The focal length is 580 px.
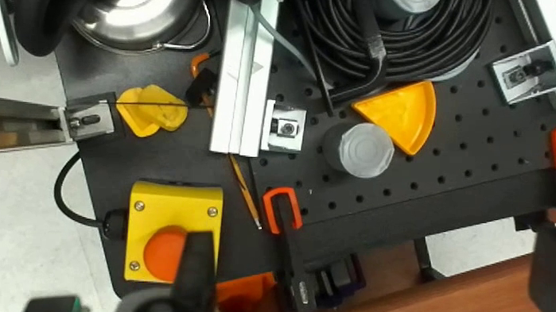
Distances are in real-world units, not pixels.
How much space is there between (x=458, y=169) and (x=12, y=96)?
0.988 m

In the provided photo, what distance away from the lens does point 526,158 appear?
54.6 centimetres

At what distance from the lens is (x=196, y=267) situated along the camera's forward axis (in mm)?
134

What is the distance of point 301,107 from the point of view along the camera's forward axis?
1.701 feet

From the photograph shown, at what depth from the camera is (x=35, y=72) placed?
121.4cm

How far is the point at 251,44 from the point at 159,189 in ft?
0.455

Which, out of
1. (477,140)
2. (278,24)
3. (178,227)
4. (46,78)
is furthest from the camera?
(46,78)

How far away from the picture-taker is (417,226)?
0.543 metres

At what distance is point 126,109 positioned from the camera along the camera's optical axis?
50.4 centimetres

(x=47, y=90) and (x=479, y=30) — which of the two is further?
(x=47, y=90)

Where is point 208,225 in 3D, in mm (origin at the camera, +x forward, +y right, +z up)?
(467, -57, -56)

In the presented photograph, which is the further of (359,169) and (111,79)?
(111,79)

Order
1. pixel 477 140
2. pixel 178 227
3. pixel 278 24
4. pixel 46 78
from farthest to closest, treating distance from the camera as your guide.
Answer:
pixel 46 78 > pixel 477 140 > pixel 278 24 > pixel 178 227

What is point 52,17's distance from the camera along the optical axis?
1.316 ft

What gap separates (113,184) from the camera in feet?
1.662

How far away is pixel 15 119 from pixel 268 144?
20.0 centimetres

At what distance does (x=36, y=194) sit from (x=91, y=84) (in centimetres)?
79.6

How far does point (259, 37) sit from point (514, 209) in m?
0.291

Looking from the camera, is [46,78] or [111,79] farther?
[46,78]

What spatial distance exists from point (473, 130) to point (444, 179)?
0.170 feet

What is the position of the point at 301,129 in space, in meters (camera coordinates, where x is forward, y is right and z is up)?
(0.509, 0.020, 0.023)

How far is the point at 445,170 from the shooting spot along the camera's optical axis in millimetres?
532

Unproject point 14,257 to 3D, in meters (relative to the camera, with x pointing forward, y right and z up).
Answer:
(1.228, -0.562, -0.218)
